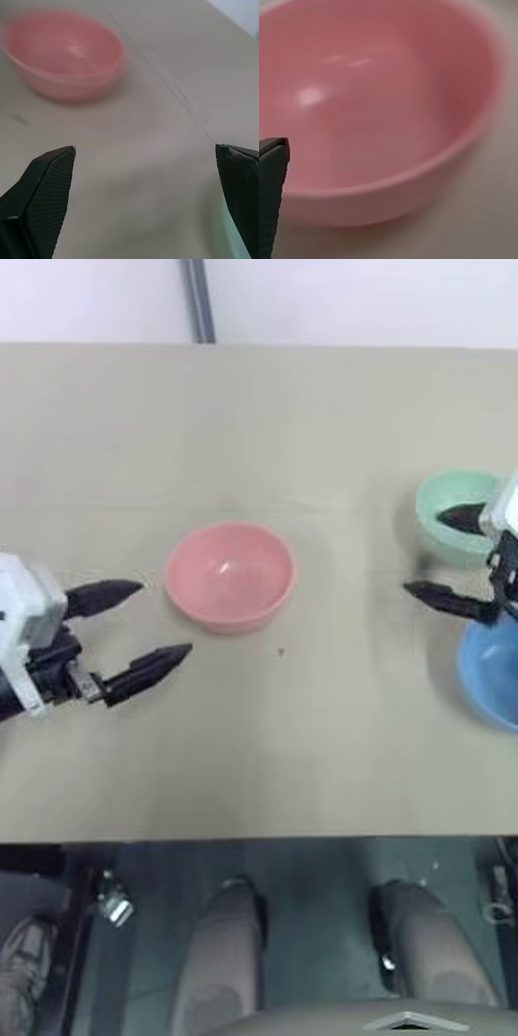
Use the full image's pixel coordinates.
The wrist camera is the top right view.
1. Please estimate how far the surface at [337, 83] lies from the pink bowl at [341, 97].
1.0 cm
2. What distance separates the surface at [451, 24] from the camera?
24.4 cm
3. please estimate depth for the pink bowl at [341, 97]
26.7 cm
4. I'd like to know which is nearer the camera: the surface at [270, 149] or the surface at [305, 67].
the surface at [270, 149]
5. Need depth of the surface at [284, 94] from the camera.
25.9 cm
